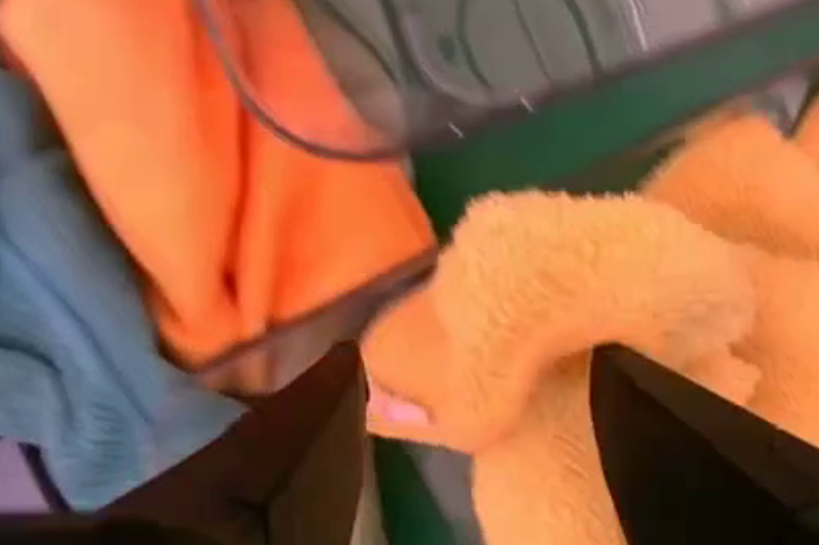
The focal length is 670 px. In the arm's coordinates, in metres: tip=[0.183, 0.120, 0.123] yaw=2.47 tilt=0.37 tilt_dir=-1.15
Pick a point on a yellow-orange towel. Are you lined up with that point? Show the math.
Yellow-orange towel: pixel (484, 338)
Going straight down, the gripper lands at: (490, 382)
Offset right in the image ≈ -0.001 m
Offset up in the image ≈ 0.008 m
Image right, in the arm's axes = (cos(yaw), sin(yaw)) = (cos(2.47), sin(2.47)) = (-0.783, 0.622)
Image up, in the arm's axes = (-sin(yaw), cos(yaw)) = (-0.622, -0.783)
Move = offset right · image right + offset up · image up = -0.001 · (-0.783, 0.622) + 0.008 · (-0.622, -0.783) = (-0.004, -0.007) m
Goal = tip + move = (0.183, 0.120) + (-0.004, -0.007) = (0.179, 0.113) m
Length of the move = √((-0.004)² + (-0.007)²) = 0.008 m
Lined up (within 0.02 m)? 0.008 < 0.02, so yes
